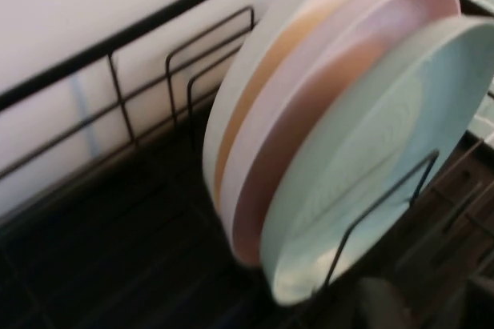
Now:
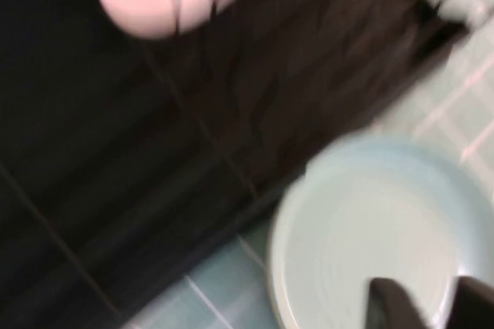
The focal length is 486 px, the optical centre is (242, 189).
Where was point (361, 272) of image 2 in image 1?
out of view
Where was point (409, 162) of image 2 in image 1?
out of view
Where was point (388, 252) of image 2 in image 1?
out of view
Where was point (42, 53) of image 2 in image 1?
[169, 286]
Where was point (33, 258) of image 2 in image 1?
out of view
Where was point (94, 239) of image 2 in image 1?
out of view
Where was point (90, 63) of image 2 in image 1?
[216, 293]
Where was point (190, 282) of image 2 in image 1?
out of view
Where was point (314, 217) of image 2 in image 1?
out of view
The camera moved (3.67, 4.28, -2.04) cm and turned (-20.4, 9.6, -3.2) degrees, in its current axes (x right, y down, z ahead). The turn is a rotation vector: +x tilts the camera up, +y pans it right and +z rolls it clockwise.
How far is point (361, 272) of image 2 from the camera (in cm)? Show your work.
Same point in image 1: out of view, so can't triangulate
Depth by eye ≈ 37.9 cm
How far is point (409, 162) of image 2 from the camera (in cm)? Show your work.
Same point in image 1: out of view, so can't triangulate
Depth by eye ≈ 39.0 cm
